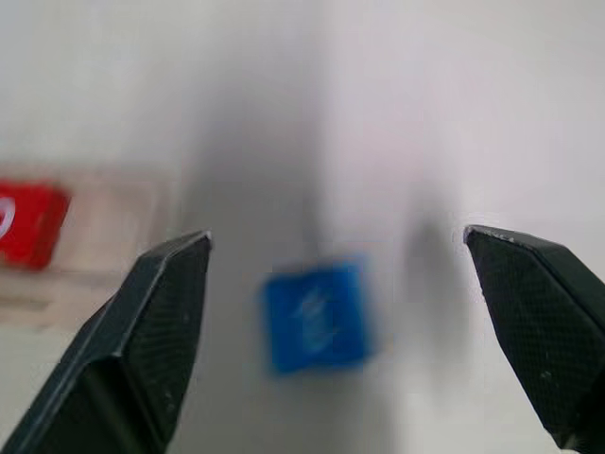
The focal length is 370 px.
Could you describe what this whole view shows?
Two dark gripper fingers reach in from the left and right edges over a pale, whitish surface. A blurry blue block with a faint light marking sits between them, lower in the view. At the left edge, a red block with a white marking rests in what looks like a clear or pale container.
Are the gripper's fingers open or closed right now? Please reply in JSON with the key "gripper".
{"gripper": "open"}
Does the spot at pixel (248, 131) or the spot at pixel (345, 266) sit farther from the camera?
The spot at pixel (248, 131) lies farther out.
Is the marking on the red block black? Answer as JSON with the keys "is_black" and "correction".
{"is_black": false, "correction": "The marking on the red block is white."}
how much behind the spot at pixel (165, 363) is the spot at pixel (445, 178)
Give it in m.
0.063 m.
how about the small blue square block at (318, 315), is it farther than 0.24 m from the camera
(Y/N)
N
